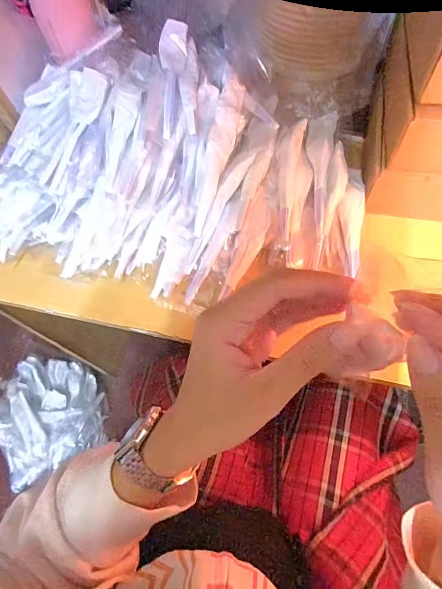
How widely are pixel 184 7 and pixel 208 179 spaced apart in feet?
0.762

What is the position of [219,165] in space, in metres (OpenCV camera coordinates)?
(-0.002, -0.153, 0.429)

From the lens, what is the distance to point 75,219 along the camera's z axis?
47.2 centimetres

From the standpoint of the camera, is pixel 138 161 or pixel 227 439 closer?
pixel 227 439

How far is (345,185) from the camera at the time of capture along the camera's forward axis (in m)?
0.447

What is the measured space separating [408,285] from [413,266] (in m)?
0.028

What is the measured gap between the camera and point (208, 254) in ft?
1.419

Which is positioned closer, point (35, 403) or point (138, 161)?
point (138, 161)

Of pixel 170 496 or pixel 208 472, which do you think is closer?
pixel 170 496

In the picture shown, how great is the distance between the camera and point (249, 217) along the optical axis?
1.402ft

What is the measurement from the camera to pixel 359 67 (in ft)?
1.474

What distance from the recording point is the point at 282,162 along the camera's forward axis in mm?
442

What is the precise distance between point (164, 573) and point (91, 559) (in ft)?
0.172

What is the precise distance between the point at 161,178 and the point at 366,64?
11.33 inches

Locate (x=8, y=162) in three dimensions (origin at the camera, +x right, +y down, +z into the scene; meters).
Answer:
(-0.273, -0.170, 0.468)

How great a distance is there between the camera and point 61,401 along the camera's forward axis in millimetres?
913

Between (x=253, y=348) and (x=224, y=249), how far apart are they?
10.29 inches

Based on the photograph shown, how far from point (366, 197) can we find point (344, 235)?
2.29 inches

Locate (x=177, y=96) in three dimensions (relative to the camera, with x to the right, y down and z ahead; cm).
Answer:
(-5.2, -23.9, 43.9)

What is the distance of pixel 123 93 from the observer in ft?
1.432

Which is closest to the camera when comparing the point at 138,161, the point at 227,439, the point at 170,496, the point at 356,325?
the point at 356,325

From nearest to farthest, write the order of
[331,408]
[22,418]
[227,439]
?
[227,439] < [331,408] < [22,418]

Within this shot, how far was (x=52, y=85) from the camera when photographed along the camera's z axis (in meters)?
0.462
